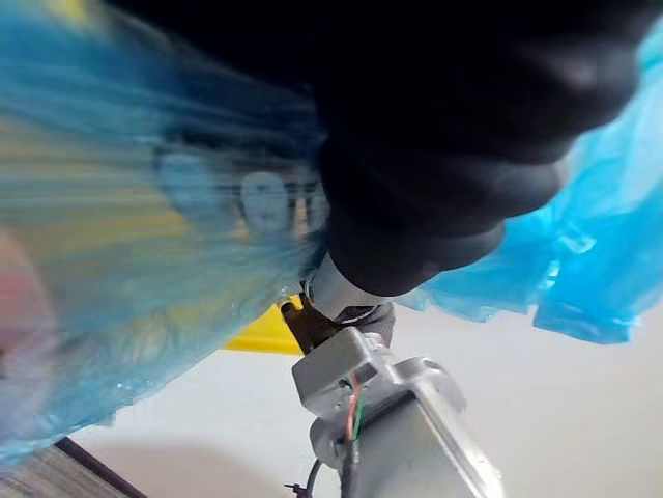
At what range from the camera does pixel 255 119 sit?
0.069 m

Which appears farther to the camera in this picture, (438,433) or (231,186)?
(438,433)

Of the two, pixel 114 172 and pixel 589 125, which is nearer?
pixel 589 125

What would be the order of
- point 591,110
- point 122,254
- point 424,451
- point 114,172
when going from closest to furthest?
point 591,110 → point 114,172 → point 122,254 → point 424,451

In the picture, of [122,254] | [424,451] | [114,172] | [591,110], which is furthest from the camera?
[424,451]

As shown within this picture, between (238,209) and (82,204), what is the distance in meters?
0.035

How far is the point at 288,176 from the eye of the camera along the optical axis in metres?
0.082

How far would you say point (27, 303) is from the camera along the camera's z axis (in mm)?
84

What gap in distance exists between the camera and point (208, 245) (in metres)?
0.093

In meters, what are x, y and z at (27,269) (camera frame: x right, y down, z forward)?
(-0.081, 0.003, 0.081)

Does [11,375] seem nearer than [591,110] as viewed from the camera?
No

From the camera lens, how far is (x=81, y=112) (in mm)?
61

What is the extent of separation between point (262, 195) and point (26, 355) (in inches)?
4.17

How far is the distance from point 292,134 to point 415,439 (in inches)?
4.78

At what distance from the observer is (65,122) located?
2.42 inches

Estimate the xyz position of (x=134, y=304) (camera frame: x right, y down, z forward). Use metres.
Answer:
(-0.072, 0.016, 0.111)

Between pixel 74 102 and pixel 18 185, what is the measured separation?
2.3 cm

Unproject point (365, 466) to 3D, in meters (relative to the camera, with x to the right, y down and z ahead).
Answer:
(0.011, 0.085, 0.128)

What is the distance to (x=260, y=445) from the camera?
0.569 meters

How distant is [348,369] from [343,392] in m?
0.011

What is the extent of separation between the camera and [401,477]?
122 millimetres

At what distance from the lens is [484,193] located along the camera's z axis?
5.7cm

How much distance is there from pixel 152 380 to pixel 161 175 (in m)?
0.120
